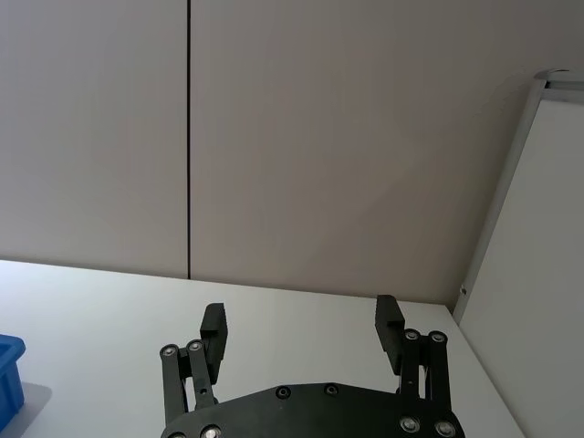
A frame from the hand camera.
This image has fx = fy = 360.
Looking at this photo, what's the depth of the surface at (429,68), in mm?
About 445 mm from the camera.
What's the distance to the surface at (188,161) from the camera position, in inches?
Somewhere near 20.0 in.
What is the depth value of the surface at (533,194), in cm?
The depth is 40.6 cm.
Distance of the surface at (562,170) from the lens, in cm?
Approximately 36.7 cm.
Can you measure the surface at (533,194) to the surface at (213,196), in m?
Best guess: 0.409 m.
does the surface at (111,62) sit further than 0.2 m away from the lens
yep
